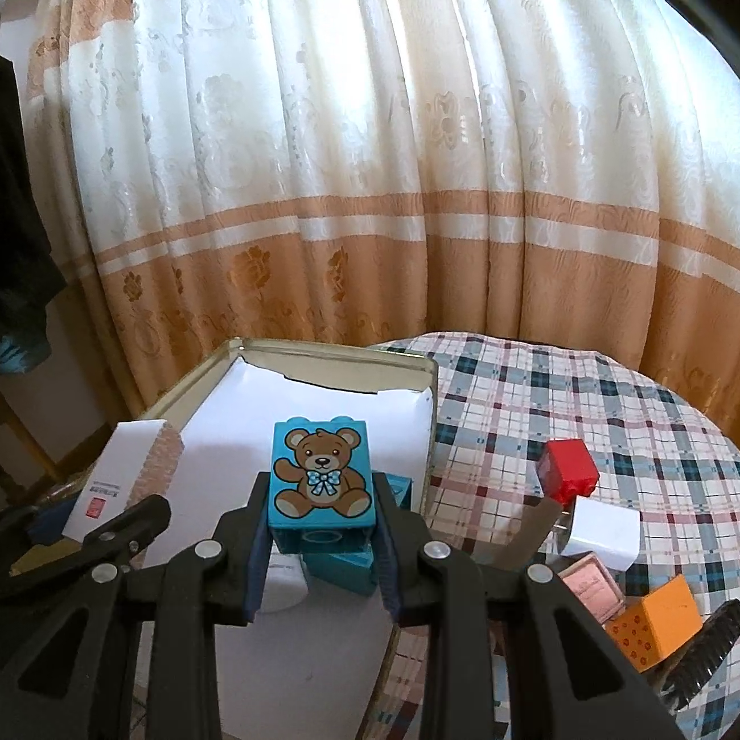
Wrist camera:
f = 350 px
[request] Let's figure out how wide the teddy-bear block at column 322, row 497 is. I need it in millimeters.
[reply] That'd be about 30 mm.
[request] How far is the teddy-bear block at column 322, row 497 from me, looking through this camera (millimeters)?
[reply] Looks like 99 mm.
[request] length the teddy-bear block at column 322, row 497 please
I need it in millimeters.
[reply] Roughly 43 mm.
